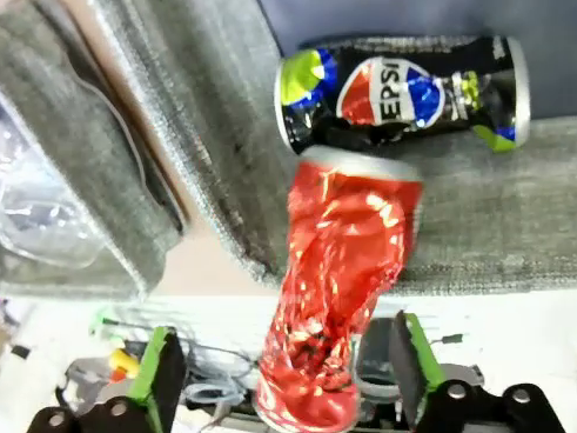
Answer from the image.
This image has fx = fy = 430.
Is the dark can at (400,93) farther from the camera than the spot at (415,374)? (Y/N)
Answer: Y
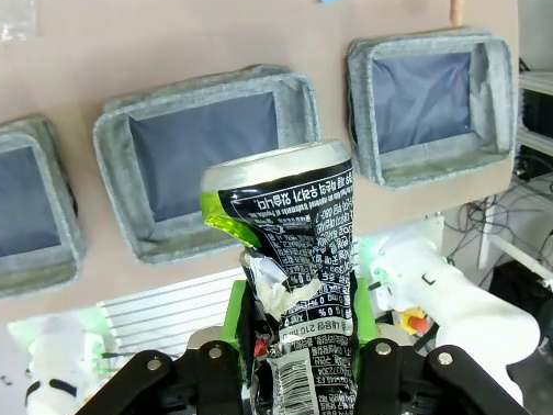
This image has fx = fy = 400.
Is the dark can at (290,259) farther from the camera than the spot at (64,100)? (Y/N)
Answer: N
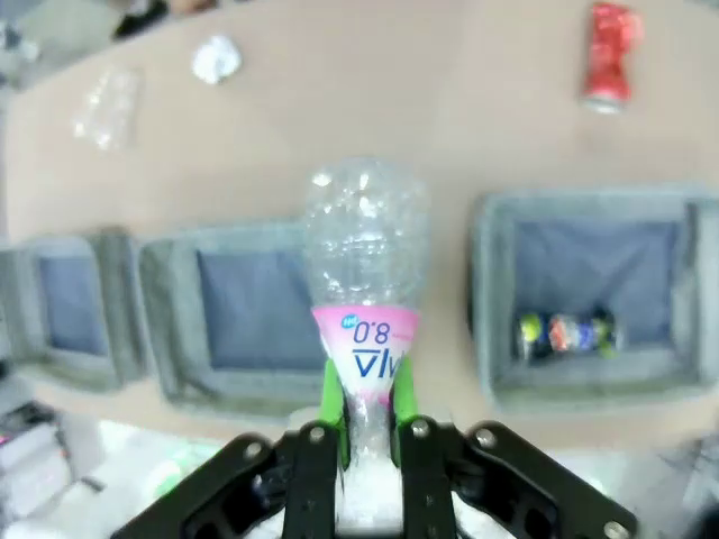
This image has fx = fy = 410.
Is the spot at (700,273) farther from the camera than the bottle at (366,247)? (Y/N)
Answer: Y
